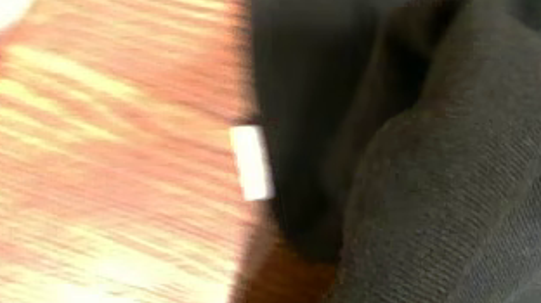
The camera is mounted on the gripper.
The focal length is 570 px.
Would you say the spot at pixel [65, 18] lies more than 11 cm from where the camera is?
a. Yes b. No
a
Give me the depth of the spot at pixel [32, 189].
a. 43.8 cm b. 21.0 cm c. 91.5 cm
b
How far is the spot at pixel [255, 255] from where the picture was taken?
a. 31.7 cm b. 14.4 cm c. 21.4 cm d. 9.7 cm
c
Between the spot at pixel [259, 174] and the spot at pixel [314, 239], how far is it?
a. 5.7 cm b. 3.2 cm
b
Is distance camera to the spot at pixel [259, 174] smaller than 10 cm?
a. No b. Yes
a
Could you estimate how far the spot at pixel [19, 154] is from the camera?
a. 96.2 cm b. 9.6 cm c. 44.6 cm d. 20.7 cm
d
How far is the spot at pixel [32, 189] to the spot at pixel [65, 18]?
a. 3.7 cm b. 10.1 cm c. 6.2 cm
c
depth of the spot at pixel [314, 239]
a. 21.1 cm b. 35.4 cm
a
